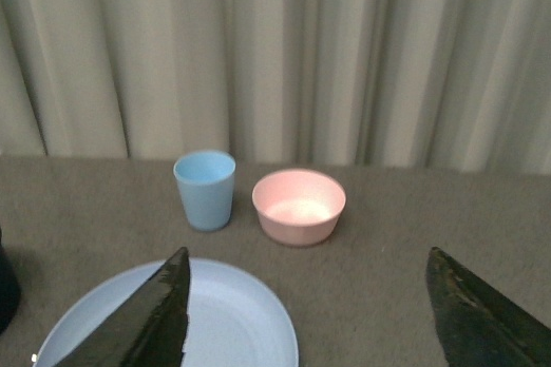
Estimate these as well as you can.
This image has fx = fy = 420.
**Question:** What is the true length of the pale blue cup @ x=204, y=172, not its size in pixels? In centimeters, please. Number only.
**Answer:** 10.7

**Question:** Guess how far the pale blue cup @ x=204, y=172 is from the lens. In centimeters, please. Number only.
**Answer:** 57.2

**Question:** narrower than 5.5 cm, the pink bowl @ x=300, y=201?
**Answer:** no

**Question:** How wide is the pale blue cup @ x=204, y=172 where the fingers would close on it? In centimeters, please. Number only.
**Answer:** 6.6

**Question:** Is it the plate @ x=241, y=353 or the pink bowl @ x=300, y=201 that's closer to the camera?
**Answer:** plate

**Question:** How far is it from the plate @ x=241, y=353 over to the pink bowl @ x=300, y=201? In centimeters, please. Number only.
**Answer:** 25.7

